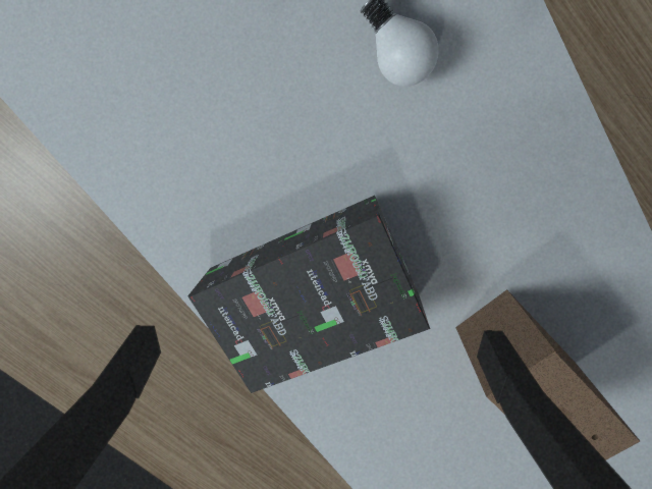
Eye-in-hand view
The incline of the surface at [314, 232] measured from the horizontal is 90 degrees.
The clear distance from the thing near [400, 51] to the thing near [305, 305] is 6.6 cm.
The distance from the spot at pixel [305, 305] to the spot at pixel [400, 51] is 14.7 cm.
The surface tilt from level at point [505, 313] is 90 degrees.
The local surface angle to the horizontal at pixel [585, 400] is 0 degrees.
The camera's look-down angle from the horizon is 69 degrees.
